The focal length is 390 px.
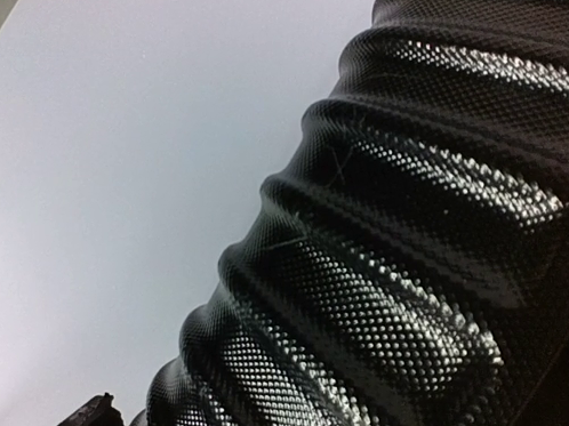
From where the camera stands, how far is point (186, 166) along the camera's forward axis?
16.79 inches

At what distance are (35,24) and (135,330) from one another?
1.369 ft

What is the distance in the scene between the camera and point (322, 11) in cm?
42.7

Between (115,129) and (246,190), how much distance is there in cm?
16.9

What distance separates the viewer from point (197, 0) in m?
0.425

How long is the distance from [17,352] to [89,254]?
190mm

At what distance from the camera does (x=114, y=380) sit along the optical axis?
0.426m

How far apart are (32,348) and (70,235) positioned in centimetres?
16.9

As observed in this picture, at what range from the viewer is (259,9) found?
42.7cm

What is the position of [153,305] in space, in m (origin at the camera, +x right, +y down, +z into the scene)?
(-0.150, 0.106, 0.426)

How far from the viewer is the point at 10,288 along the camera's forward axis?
1.366 ft

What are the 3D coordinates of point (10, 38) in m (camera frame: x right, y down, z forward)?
(-0.367, -0.238, 0.404)

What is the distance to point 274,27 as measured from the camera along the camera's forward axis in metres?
0.428

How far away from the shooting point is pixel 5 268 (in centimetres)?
41.5

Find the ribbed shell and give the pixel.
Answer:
[417,234]
